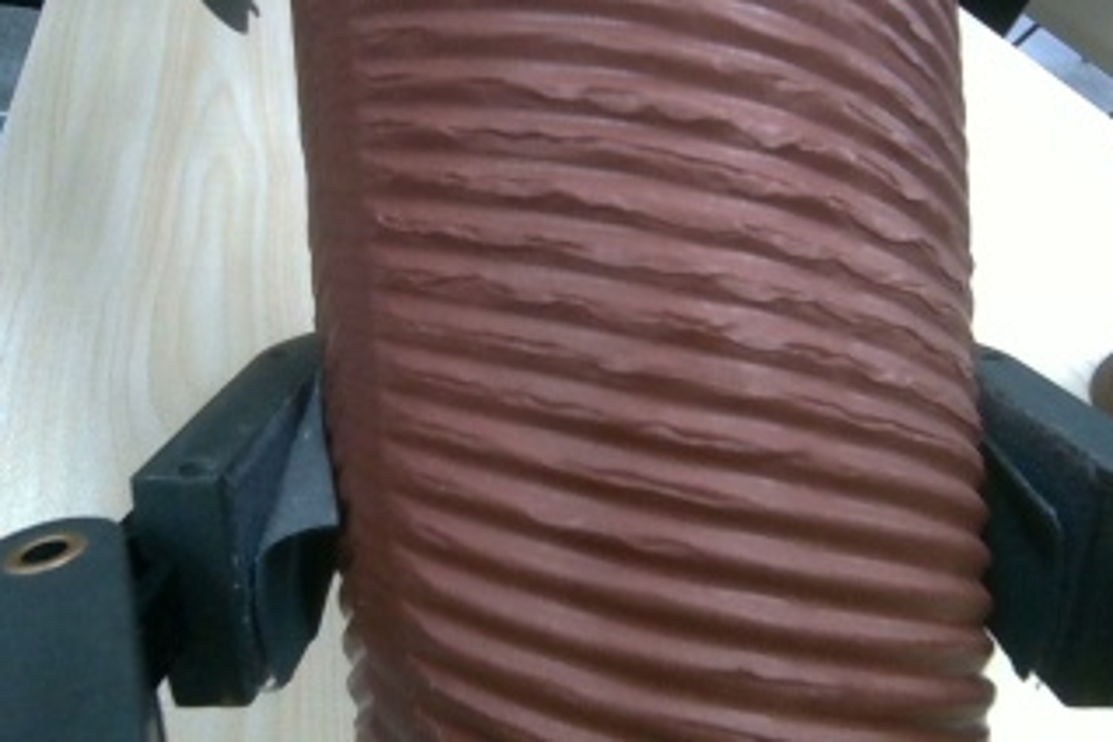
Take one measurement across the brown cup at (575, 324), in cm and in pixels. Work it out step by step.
Physical size: about 5.8 cm
Endpoints: (323, 337), (966, 305)
Size in pixels = sqrt((966 - 323)^2 + (337 - 305)^2) = 644 px
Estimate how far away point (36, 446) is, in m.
0.173
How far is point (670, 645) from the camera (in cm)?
5.4
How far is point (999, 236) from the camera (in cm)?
34.5
